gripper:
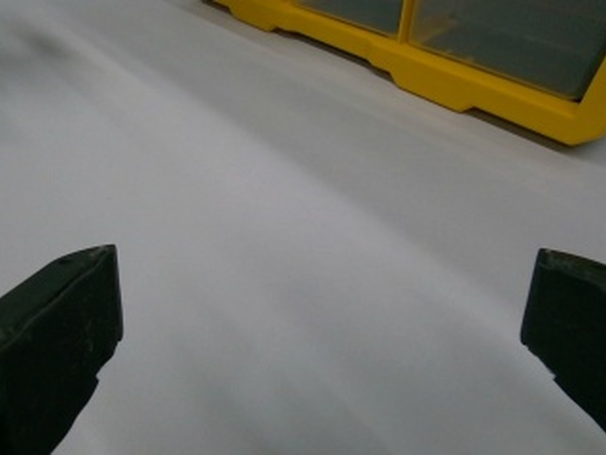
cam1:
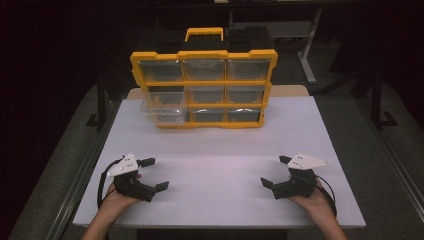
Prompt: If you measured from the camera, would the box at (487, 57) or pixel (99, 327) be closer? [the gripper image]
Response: pixel (99, 327)

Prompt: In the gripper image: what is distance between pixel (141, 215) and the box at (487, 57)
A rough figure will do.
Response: 0.22 m

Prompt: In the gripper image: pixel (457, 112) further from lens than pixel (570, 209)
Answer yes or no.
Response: yes

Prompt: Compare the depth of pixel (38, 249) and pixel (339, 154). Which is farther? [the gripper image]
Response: pixel (339, 154)

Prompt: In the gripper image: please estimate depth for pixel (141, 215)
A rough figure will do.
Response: 0.21 m

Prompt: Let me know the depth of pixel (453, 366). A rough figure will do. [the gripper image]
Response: 0.15 m

